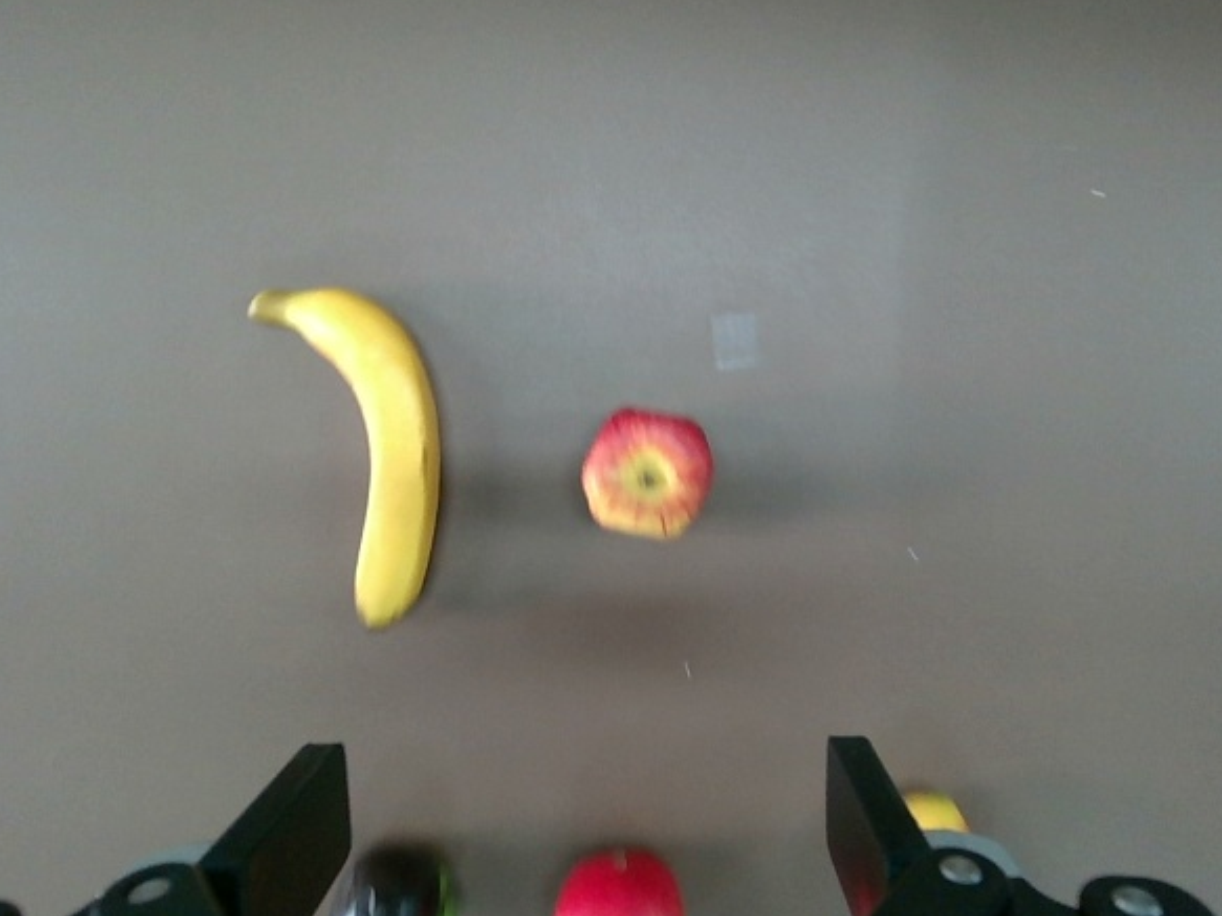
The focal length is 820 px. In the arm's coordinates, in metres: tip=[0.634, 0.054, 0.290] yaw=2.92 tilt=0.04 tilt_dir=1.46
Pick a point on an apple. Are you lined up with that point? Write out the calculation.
Apple: at (648, 472)
Going straight down, the gripper lands at: (621, 516)
Offset right in the image ≈ 0.014 m
Offset up in the image ≈ 0.022 m
Image right, in the arm's axes = (cos(yaw), sin(yaw)) = (cos(2.92), sin(2.92)) = (-0.976, 0.220)
Image up, in the arm's axes = (-sin(yaw), cos(yaw)) = (-0.220, -0.976)
Move = offset right · image right + offset up · image up = 0.014 · (-0.976, 0.220) + 0.022 · (-0.220, -0.976) = (-0.019, -0.018) m
Goal = tip + move = (0.634, 0.054) + (-0.019, -0.018) = (0.615, 0.036) m
Length of the move = √((-0.019)² + (-0.018)²) = 0.026 m
Lined up (within 0.02 m)? 0.026 ≥ 0.02, so no
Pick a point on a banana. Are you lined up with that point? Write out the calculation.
Banana: at (399, 453)
Going straight down, the gripper lands at: (621, 516)
Offset right in the image ≈ -0.116 m
Offset up in the image ≈ 0.031 m
Image right, in the arm's axes = (cos(yaw), sin(yaw)) = (cos(2.92), sin(2.92)) = (-0.976, 0.220)
Image up, in the arm's axes = (-sin(yaw), cos(yaw)) = (-0.220, -0.976)
Move = offset right · image right + offset up · image up = -0.116 · (-0.976, 0.220) + 0.031 · (-0.220, -0.976) = (0.106, -0.056) m
Goal = tip + move = (0.634, 0.054) + (0.106, -0.056) = (0.740, -0.002) m
Length of the move = √(0.106² + (-0.056)²) = 0.120 m
Lined up (within 0.02 m)? 0.120 ≥ 0.02, so no
